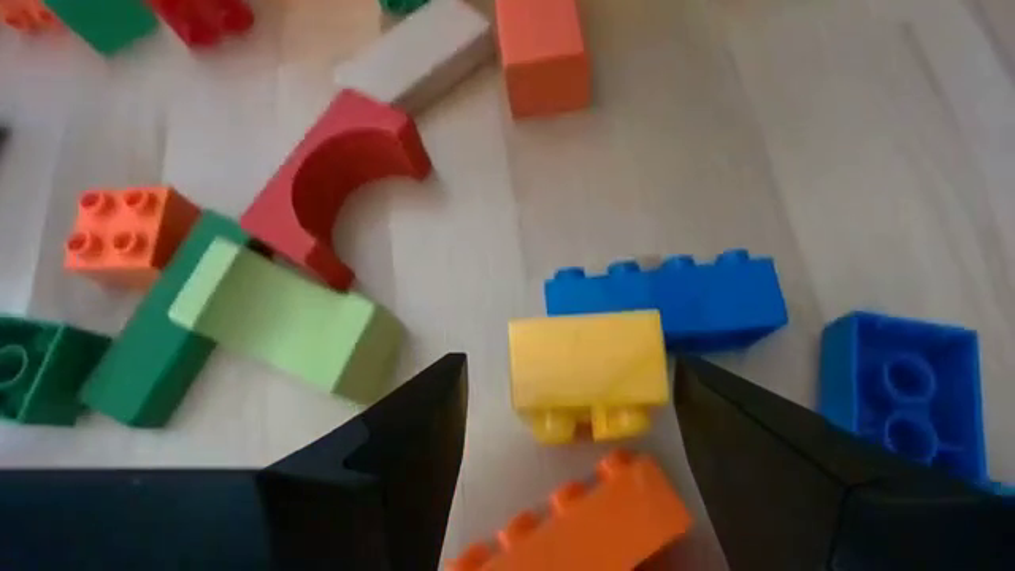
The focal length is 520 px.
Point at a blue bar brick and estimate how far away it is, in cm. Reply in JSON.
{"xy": [674, 297], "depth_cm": 14.2}
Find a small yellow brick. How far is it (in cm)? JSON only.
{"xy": [587, 368], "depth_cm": 10.6}
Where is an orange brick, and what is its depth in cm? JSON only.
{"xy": [579, 516], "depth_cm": 12.5}
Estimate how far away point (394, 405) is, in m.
0.079
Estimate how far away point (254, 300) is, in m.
0.167
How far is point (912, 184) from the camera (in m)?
0.180
